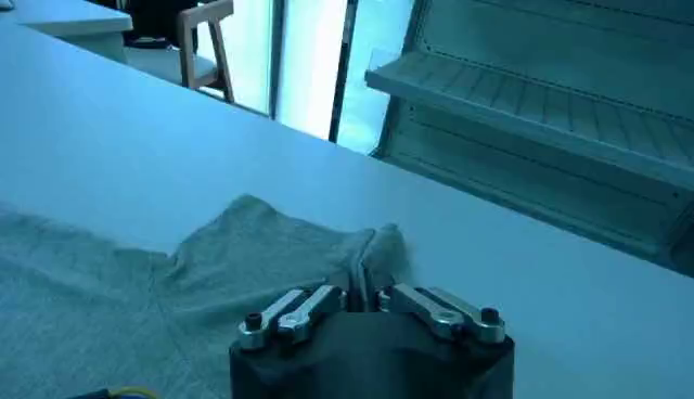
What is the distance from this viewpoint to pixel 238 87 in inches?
78.13

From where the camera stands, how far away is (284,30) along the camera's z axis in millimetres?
1738

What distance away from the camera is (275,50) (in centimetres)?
179.1

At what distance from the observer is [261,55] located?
1.847 m

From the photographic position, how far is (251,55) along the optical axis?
1.869 m

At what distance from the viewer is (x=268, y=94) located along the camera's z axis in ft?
6.309

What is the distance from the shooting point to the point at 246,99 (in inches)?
78.77

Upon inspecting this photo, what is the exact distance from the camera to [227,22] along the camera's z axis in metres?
1.831
